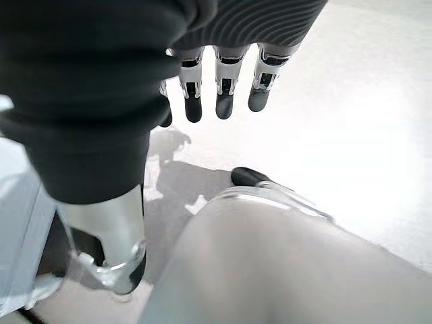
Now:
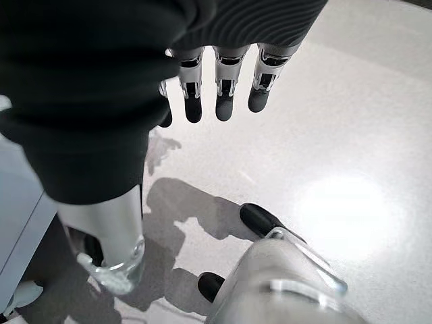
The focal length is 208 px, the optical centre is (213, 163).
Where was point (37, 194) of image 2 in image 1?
[37, 188]
